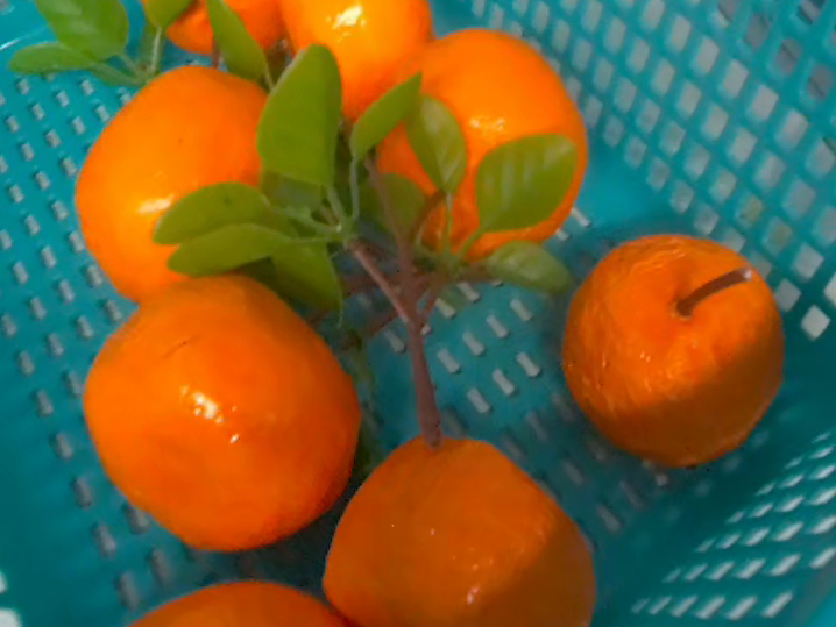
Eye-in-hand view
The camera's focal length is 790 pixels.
Prompt: Which border of the frame, left or right, lies nearest the orange at 217,396?
Response: Left.

Prompt: Relative to the orange at 217,396, is steering to the left a move away from or toward it?
Response: Toward.

